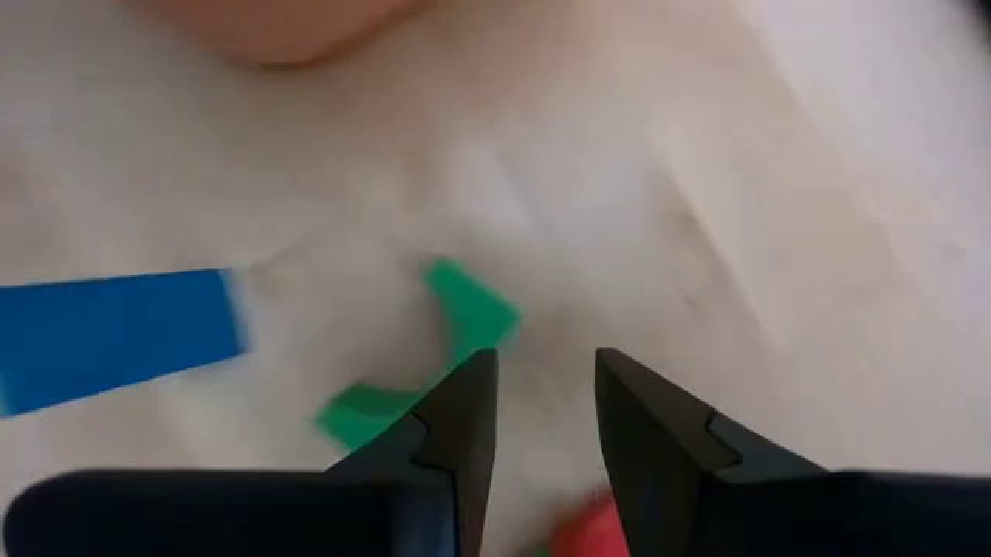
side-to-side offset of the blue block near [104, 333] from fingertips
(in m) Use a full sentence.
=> Measured sideways from the fingers, the position of the blue block near [104, 333] is 0.11 m to the left.
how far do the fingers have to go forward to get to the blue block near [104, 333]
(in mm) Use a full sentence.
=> Looking down the gripper's axis, the fingertips are behind the blue block near [104, 333] by 19 mm.
